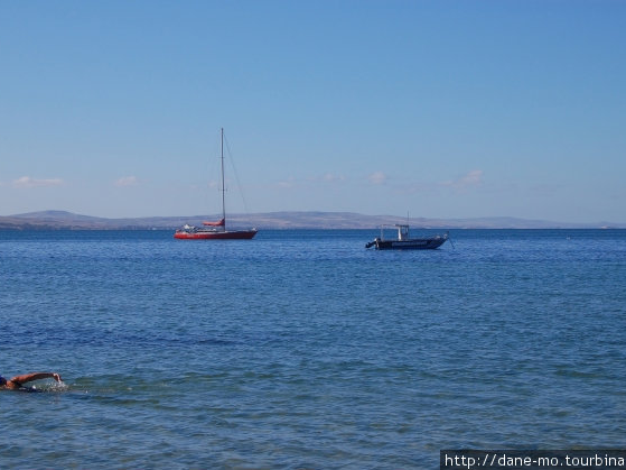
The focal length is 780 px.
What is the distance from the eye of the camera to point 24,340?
93.1ft

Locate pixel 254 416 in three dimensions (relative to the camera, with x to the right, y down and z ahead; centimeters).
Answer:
(-129, 401, 1729)

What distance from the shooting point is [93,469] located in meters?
14.0

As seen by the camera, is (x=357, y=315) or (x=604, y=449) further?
(x=357, y=315)

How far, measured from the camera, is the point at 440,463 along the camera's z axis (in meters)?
14.3

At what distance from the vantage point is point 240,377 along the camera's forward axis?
21323mm

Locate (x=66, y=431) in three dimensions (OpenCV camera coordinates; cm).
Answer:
(-515, 410, 1627)

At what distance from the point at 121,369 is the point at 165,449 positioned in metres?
7.86

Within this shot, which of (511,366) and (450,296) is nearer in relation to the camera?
(511,366)

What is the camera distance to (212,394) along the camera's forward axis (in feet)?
63.6

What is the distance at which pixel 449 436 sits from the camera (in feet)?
51.7

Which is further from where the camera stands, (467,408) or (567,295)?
(567,295)

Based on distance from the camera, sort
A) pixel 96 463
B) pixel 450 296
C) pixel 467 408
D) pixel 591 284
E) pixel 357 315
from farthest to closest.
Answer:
pixel 591 284
pixel 450 296
pixel 357 315
pixel 467 408
pixel 96 463

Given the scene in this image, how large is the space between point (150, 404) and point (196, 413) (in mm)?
1471

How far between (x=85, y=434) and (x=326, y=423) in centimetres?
502

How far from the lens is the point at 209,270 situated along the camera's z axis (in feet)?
244

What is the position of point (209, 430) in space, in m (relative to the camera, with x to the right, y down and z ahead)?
(-2.15, 4.06, 16.29)

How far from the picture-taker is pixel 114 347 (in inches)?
1045

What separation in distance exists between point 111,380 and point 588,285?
41.6 m

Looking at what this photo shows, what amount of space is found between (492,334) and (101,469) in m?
18.9

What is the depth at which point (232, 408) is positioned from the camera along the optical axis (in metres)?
17.9

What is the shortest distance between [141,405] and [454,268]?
6134 cm

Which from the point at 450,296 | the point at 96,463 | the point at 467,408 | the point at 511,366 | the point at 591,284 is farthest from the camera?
the point at 591,284
